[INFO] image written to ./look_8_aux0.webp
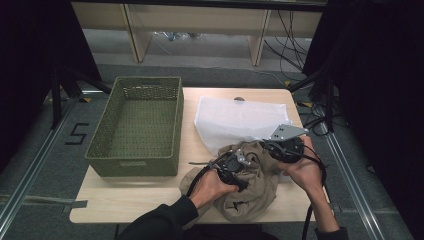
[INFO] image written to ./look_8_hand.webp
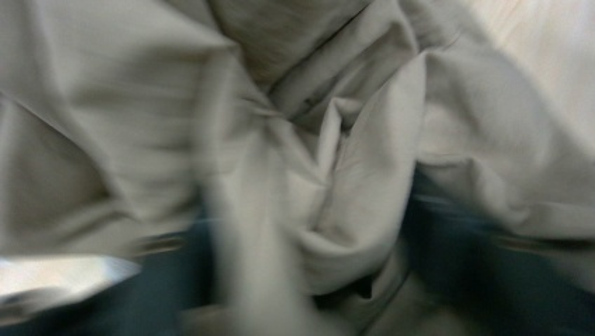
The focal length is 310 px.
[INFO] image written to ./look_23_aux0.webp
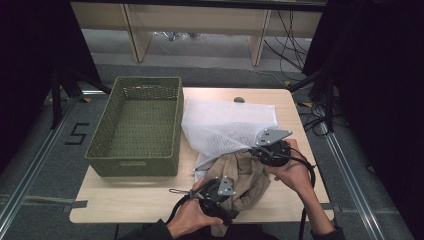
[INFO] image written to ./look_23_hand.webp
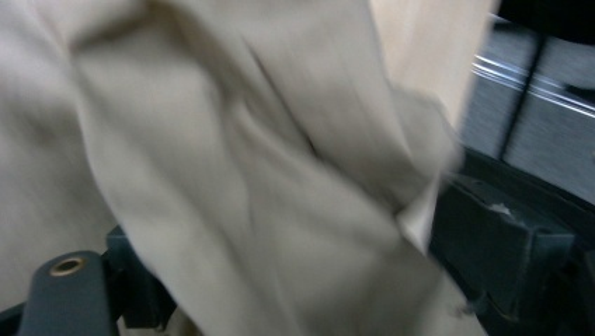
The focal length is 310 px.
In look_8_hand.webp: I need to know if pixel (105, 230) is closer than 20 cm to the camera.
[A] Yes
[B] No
[A]
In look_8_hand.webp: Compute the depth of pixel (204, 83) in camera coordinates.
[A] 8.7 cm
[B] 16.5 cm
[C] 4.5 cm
[A]
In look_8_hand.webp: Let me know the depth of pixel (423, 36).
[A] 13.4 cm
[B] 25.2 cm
[A]
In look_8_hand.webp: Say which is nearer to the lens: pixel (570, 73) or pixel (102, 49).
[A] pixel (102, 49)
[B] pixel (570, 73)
[A]
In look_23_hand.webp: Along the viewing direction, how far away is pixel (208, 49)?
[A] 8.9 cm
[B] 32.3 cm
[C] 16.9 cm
[A]
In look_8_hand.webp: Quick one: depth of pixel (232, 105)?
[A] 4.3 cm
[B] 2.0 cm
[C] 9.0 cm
[C]
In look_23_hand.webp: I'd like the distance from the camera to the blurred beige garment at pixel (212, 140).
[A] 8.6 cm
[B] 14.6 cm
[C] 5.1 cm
[A]
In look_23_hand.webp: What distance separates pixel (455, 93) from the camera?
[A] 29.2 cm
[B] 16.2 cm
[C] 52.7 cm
[B]
